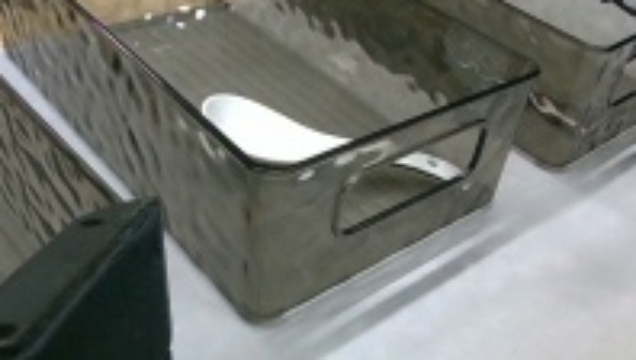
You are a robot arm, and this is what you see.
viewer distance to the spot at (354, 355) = 27 centimeters
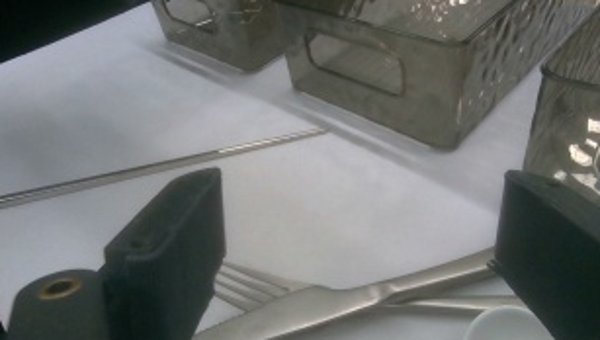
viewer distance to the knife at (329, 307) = 19 centimeters
